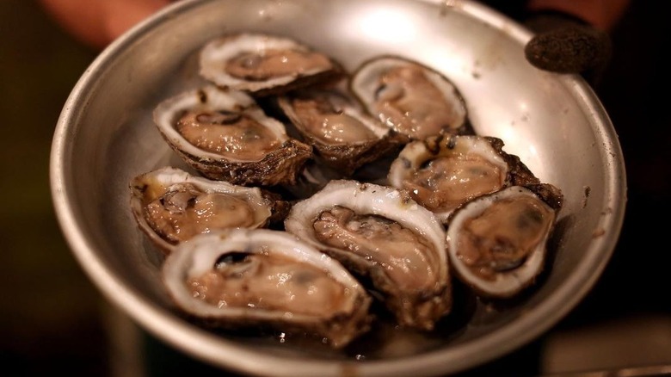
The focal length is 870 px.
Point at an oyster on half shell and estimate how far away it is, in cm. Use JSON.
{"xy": [267, 286], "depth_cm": 37.9}
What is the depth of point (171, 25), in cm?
48.0
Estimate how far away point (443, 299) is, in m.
0.369
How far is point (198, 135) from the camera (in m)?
0.441
